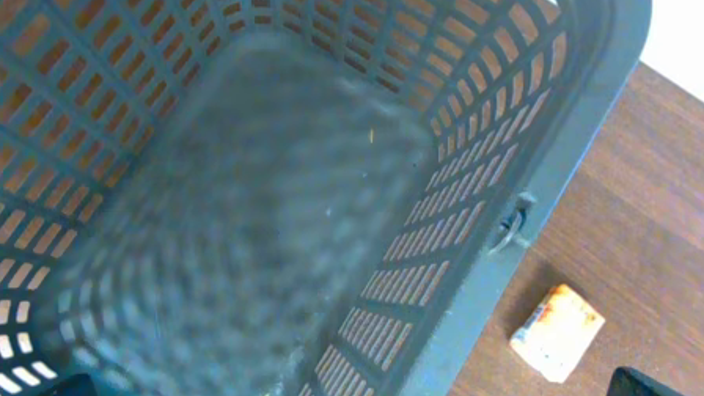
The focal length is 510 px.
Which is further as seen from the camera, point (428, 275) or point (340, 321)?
point (340, 321)

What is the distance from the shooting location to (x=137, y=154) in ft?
1.539

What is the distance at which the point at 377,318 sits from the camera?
1.054ft

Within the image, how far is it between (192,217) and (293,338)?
0.143 m

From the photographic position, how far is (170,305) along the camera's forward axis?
1.481ft

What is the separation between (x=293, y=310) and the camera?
455 millimetres

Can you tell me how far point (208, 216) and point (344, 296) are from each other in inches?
5.71

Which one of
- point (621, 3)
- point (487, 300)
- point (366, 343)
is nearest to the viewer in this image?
point (487, 300)

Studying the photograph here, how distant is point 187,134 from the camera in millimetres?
484

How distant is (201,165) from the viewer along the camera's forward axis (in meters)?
0.479

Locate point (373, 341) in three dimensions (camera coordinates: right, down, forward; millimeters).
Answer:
(12, 84, 295)

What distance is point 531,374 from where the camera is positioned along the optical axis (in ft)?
1.566

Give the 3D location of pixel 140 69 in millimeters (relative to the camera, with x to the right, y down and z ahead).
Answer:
(-167, -100, 407)

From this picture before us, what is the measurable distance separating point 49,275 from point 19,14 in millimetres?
255

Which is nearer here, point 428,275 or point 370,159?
point 428,275

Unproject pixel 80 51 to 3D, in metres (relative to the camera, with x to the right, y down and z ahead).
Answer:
(-0.174, -0.094, 0.332)

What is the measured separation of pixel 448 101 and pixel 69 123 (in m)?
0.292

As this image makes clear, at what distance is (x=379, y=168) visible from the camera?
487 mm

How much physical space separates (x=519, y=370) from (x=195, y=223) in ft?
1.095

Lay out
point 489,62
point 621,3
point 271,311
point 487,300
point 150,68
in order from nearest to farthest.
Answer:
point 487,300 < point 621,3 < point 489,62 < point 150,68 < point 271,311

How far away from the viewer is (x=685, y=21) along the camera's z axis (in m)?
0.495

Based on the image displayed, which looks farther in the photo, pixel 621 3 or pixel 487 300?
pixel 621 3

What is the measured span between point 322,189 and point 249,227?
76 mm
